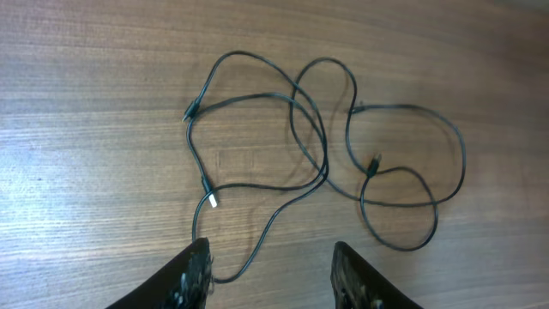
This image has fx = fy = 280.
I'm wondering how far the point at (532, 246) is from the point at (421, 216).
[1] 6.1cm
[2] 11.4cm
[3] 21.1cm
3
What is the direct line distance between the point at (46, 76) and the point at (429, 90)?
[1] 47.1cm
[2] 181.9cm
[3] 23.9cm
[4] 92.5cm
1
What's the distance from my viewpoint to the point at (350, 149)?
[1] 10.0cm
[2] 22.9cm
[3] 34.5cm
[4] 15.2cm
3
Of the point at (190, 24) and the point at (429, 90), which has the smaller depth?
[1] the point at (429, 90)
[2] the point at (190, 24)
2
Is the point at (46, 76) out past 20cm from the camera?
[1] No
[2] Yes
2
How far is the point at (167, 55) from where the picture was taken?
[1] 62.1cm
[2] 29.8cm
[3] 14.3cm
2
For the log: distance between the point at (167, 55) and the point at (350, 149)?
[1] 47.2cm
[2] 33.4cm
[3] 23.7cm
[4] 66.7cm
3
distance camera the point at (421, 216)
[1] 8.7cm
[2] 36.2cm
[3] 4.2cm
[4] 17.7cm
2
